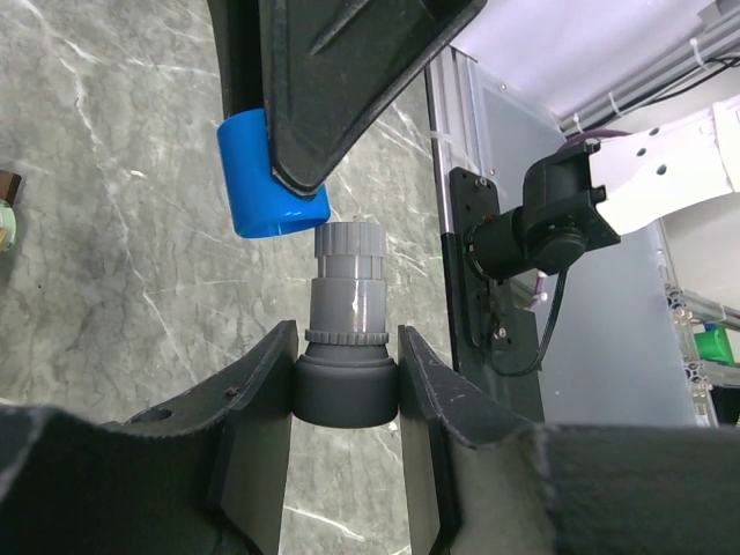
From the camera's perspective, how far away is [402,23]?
0.129m

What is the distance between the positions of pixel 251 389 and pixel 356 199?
33.5 centimetres

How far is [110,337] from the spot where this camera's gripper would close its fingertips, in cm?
18.7

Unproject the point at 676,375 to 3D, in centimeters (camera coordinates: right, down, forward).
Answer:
(46.9, 14.4, 68.1)

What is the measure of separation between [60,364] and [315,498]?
178 mm

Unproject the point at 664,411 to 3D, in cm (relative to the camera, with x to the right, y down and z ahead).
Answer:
(41.2, 18.2, 62.4)

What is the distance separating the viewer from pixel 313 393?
0.123 meters

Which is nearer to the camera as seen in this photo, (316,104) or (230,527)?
(230,527)

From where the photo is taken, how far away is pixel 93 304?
26.4 centimetres

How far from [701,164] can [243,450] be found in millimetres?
349

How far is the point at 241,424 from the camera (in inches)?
3.04

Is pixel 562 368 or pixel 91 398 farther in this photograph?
pixel 562 368

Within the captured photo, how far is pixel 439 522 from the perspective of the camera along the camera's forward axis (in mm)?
65

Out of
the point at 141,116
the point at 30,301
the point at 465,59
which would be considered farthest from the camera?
the point at 465,59

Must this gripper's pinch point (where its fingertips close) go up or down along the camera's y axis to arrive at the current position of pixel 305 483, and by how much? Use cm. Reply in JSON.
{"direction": "down", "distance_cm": 12.1}

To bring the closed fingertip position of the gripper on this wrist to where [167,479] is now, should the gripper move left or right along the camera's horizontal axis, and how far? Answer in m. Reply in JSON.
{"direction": "left", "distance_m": 0.017}

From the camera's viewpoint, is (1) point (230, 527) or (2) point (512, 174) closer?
(1) point (230, 527)

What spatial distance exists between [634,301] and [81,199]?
70.1 cm

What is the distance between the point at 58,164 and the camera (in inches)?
10.87

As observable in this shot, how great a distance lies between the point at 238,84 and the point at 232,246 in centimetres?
21.0

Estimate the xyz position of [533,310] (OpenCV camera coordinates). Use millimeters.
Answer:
(188, 34, 514)

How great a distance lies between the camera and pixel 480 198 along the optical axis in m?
0.501

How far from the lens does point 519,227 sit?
422mm

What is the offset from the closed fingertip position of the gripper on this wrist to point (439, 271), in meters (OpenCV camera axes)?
(0.076, -0.027, 0.297)

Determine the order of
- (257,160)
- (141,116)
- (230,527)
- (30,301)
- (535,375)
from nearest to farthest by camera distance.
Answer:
(230,527), (257,160), (30,301), (141,116), (535,375)

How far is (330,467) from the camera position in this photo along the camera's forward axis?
1.048ft

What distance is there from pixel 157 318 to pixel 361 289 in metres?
0.204
